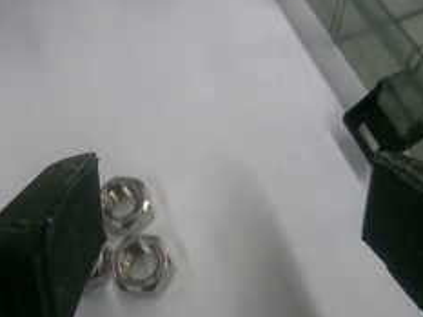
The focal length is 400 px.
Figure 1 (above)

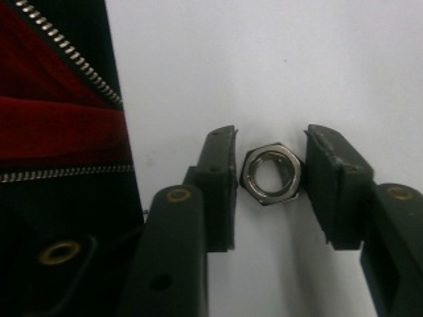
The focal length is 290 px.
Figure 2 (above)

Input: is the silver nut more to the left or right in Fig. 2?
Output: Right.
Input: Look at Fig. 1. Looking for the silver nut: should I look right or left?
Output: Left.
